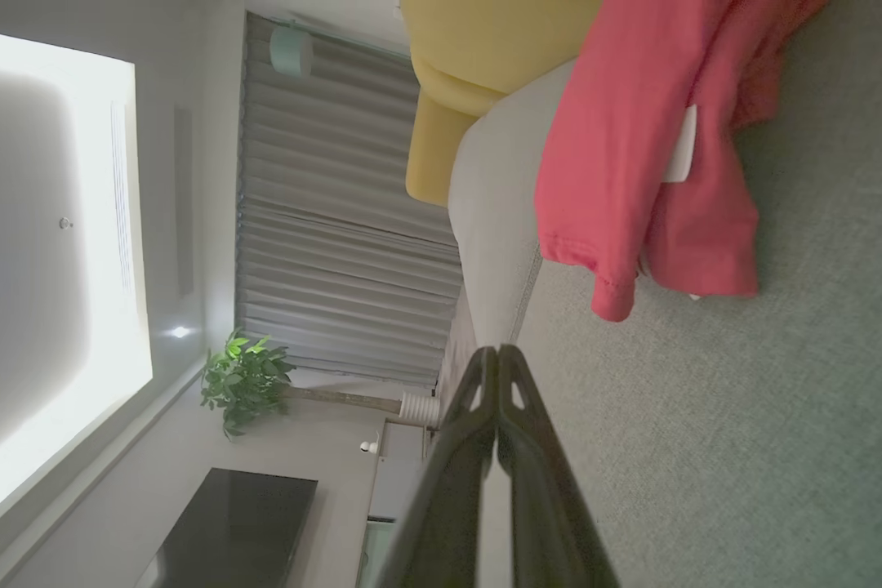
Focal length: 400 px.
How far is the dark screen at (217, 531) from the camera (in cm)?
231.1
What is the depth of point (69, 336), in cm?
245.7
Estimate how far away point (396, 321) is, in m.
4.077
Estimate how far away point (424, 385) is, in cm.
441.6
